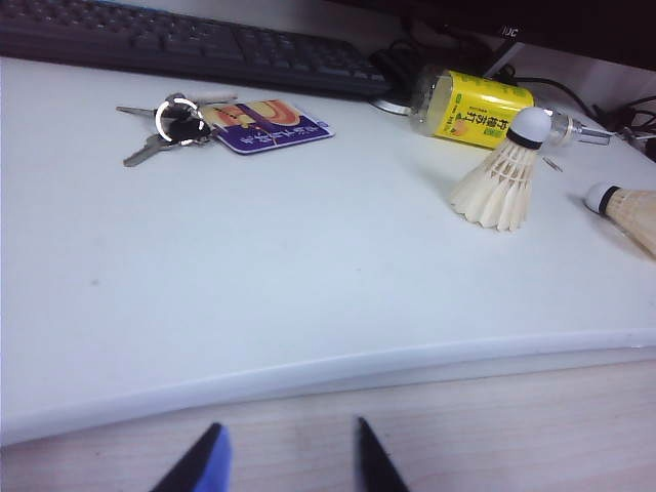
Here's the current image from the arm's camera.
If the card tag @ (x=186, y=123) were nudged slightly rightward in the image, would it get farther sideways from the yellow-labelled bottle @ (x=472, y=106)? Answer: no
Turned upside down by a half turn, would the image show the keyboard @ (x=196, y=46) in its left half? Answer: no
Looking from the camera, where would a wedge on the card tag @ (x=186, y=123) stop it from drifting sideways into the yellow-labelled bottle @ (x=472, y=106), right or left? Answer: right
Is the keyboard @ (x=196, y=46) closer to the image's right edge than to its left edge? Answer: no
